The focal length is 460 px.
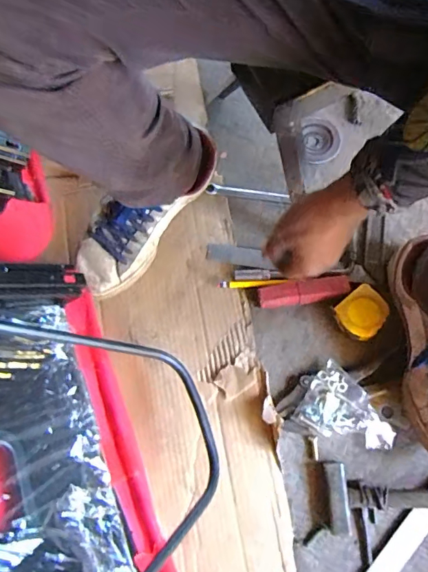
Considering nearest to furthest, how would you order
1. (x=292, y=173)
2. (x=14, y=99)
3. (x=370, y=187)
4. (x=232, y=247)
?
(x=14, y=99) < (x=370, y=187) < (x=292, y=173) < (x=232, y=247)

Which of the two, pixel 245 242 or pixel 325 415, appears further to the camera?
pixel 245 242

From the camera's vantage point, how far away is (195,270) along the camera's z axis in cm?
65.7

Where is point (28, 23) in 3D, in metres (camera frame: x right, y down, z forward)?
(-0.106, -0.150, 0.262)

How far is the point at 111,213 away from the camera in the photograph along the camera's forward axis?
0.610m

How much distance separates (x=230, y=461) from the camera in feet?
1.945

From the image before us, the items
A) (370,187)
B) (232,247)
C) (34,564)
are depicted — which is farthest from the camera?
(232,247)

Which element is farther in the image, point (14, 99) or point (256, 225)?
point (256, 225)

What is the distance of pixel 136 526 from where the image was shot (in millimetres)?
520

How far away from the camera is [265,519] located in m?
0.573

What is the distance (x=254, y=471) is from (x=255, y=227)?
0.335 metres

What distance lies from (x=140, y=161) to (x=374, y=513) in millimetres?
509

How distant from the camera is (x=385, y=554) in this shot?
55.5cm

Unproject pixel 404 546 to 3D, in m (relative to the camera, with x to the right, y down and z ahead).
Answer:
(0.232, 0.316, 0.556)

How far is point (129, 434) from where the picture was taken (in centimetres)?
57.1

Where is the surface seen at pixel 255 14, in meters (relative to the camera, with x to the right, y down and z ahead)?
(0.030, -0.197, 0.332)

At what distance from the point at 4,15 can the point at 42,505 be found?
1.361 ft

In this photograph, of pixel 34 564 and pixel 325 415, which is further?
pixel 325 415

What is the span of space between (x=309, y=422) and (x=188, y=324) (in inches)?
8.07

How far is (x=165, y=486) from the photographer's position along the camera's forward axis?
1.909 ft

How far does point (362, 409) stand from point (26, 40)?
51.9 centimetres

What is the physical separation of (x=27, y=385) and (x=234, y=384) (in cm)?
25.6

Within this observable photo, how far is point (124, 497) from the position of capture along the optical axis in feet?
1.719
